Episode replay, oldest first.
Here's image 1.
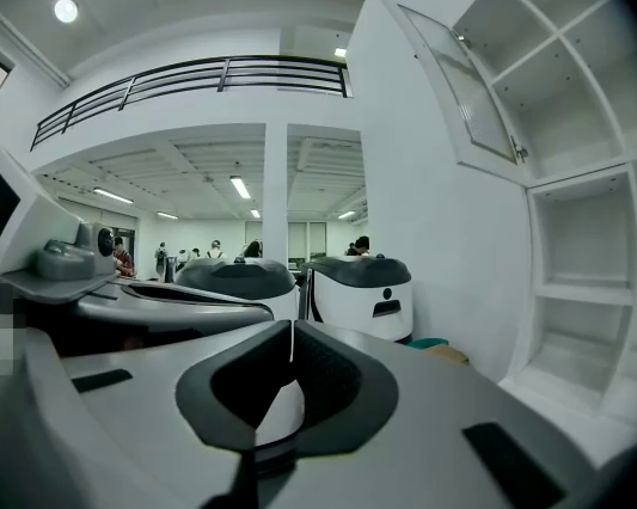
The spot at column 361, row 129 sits 1.6 m from the camera.
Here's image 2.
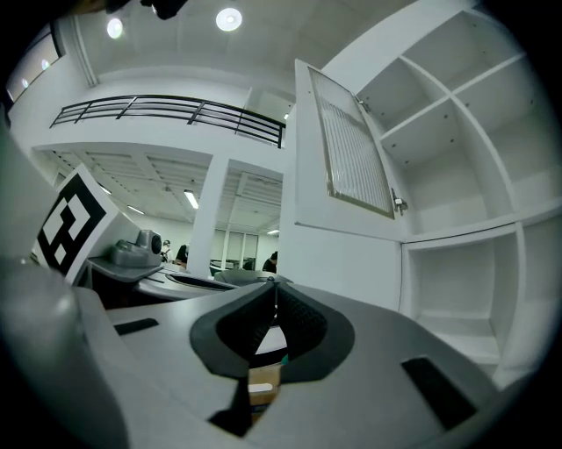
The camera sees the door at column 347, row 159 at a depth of 0.2 m.
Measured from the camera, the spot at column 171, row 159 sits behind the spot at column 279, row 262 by 0.4 m.
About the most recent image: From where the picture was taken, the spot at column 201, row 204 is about 1.3 m away.
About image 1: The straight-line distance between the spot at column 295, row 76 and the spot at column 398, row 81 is 1.5 m.
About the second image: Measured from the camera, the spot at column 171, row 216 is 3.8 m away.
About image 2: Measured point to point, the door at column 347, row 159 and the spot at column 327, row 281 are 0.8 m apart.
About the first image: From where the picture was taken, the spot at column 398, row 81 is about 0.9 m away.
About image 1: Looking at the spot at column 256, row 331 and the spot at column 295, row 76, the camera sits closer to the spot at column 256, row 331.
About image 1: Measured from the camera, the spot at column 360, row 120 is 1.6 m away.
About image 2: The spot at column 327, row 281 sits 0.8 m from the camera.
